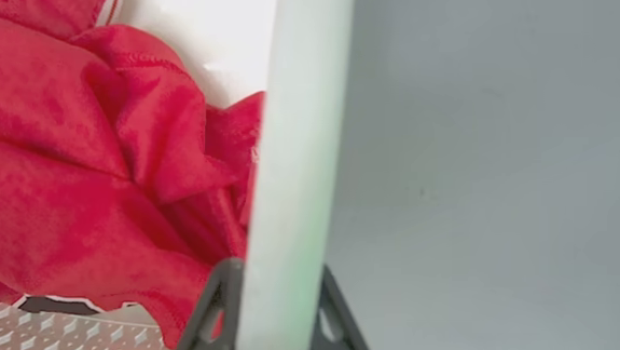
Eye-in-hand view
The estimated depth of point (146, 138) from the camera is 8 in.
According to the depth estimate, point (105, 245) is 8 in from the camera.
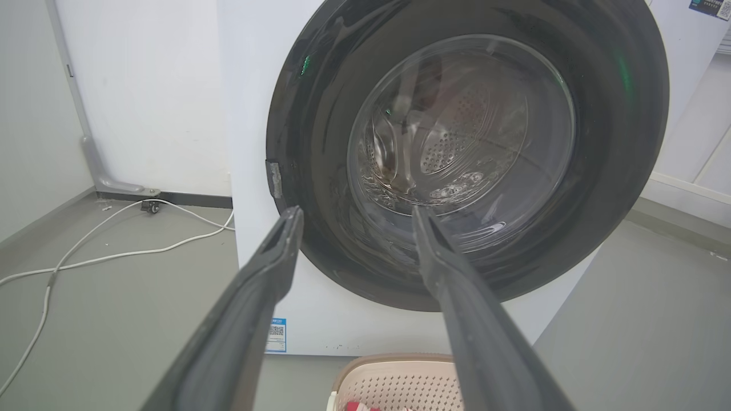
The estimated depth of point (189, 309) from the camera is 27 in.
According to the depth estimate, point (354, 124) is 14 in from the camera.
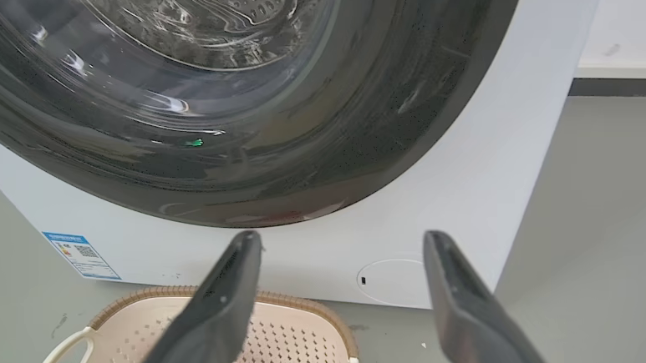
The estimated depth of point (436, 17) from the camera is 10 in.
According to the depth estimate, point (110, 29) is 15 in from the camera.
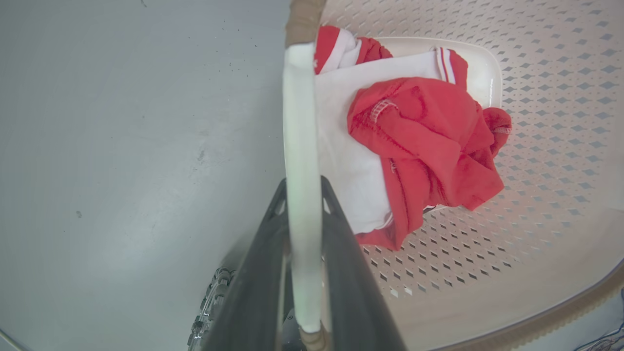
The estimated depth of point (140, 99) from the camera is 9 in.
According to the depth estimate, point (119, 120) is 9 in from the camera.
